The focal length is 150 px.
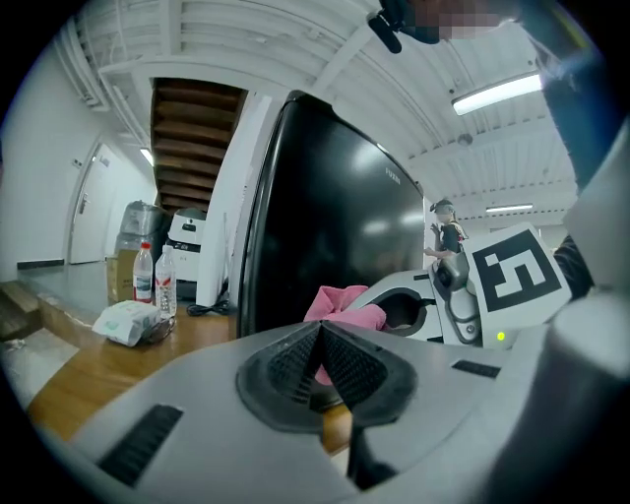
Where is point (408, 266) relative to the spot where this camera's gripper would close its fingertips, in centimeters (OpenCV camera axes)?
(19.1, -1.2, 19.1)

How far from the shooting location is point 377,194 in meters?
0.24

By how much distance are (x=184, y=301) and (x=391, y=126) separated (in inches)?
137.15

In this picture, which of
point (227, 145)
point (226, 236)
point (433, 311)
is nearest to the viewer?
point (433, 311)

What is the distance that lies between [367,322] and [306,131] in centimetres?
23.3

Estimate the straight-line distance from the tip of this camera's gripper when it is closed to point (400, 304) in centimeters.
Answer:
9.9

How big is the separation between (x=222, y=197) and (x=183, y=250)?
908 millimetres

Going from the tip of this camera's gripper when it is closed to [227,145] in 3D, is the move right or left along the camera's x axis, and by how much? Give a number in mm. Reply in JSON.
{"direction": "left", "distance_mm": 1281}

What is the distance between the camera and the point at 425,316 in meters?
0.12

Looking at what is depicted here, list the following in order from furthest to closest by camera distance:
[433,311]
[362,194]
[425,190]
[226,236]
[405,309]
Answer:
[425,190] → [226,236] → [362,194] → [405,309] → [433,311]

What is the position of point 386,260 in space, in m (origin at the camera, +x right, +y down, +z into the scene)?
(0.122, 0.023, 0.253)

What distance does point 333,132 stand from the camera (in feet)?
0.61

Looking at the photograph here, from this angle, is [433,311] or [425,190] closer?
[433,311]

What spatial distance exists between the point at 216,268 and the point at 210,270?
0.14 meters

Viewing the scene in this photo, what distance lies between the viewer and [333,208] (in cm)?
18.9

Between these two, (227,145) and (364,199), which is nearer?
(364,199)

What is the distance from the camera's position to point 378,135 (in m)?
1.72

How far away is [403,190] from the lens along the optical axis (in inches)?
11.24

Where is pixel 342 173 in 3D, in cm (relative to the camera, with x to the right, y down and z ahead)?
(3.3, -10.4, 19.5)

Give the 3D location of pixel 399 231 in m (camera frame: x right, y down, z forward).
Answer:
(0.161, -0.032, 0.276)

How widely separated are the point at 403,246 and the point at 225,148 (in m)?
2.53

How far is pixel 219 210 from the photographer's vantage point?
1071 mm

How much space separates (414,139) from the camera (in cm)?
174.1

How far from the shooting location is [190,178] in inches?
72.63

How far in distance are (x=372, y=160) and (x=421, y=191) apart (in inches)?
8.95

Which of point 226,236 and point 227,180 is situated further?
point 226,236
